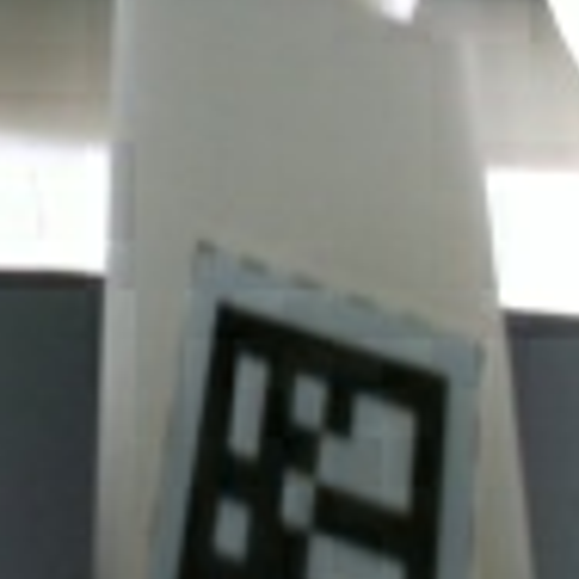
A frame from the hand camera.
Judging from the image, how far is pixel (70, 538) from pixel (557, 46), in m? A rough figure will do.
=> 0.17 metres
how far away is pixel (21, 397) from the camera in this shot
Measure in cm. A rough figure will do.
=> 27 centimetres
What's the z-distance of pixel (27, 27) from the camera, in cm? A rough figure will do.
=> 19 centimetres
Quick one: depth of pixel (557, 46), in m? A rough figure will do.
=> 0.19 metres
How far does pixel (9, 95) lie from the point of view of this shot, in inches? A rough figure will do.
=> 7 inches
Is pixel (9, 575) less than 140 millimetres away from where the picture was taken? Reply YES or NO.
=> NO
